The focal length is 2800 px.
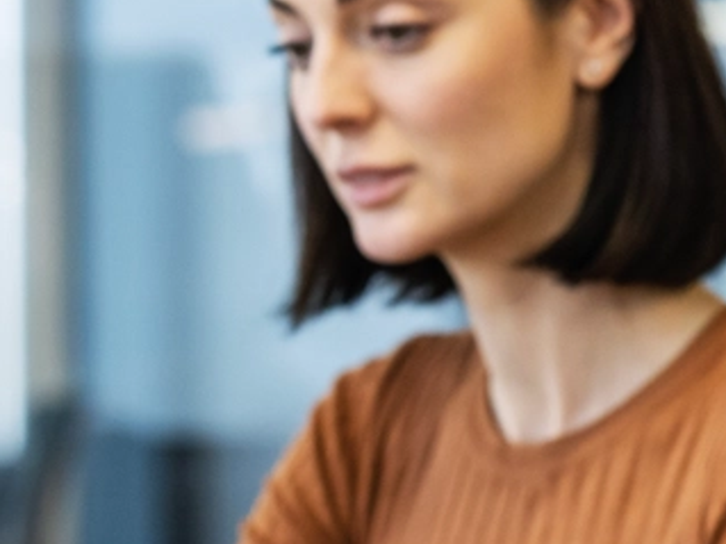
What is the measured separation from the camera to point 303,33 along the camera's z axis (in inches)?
64.9

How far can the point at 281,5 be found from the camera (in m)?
1.66

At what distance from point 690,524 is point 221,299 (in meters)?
3.71

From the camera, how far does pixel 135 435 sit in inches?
208

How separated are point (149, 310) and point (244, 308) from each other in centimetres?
20

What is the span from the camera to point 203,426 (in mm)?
5222

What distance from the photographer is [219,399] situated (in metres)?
5.20

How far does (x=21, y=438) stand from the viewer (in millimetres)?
5346

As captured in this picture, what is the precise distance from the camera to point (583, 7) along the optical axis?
1640 mm

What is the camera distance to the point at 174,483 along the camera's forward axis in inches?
207

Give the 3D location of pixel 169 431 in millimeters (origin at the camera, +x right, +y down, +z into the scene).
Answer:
(-349, 292, 5255)

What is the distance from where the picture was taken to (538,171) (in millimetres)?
1607

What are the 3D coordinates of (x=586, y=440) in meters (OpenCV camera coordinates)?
(0.13, 0.10, 1.62)

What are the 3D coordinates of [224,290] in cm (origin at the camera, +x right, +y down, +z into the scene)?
(-25, 3, 518)
